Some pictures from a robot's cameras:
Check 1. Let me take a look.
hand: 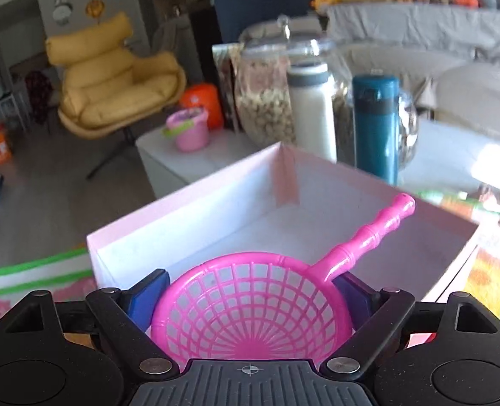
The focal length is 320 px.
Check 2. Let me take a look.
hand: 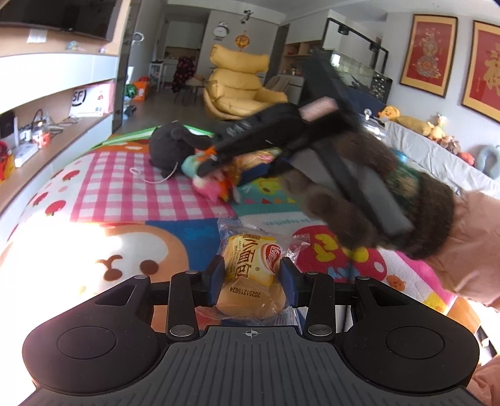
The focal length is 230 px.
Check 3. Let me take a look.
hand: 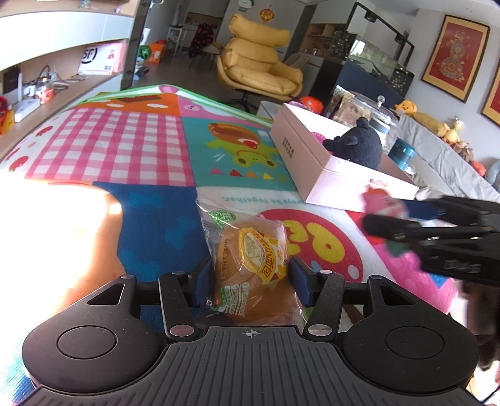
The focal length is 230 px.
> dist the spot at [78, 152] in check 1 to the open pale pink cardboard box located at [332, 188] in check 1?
Around 2.66 m, point to point.
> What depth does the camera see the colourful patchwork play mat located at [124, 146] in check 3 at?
Its depth is about 0.24 m.
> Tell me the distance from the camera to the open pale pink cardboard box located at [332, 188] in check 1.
That's 0.25 m.
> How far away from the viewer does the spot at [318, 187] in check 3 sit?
About 0.26 m.
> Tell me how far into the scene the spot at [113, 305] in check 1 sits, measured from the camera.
Close to 0.08 m.
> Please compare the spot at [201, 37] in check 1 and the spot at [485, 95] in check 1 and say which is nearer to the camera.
The spot at [485, 95] in check 1, I think.
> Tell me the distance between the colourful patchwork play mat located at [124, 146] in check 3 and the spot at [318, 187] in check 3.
My estimate is 0.23 m.
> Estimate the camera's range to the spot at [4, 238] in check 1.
1.44 m or so.
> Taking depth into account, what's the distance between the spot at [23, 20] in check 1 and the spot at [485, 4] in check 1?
Straight line: 6.11 m.
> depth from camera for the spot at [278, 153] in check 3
It's 0.36 m away.
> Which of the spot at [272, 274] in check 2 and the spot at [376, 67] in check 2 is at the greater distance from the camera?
That would be the spot at [376, 67] in check 2.
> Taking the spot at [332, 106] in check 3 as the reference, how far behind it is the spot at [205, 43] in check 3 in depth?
The spot at [205, 43] in check 3 sits 2.15 m further back.
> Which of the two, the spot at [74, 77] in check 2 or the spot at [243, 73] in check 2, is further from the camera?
The spot at [243, 73] in check 2 is more distant.
